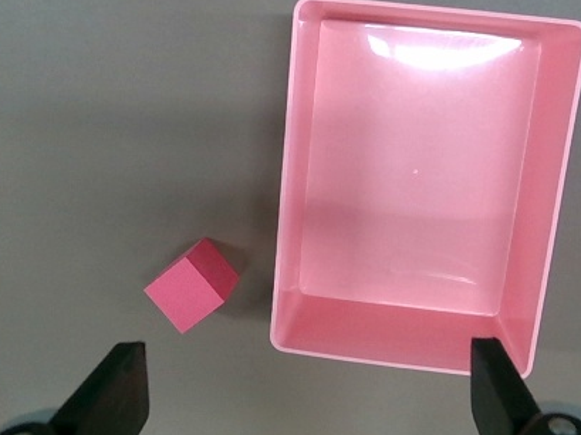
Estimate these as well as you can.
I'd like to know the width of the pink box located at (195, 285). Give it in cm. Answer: about 8.0 centimetres
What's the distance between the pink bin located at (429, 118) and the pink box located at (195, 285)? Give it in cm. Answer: about 28.7 centimetres
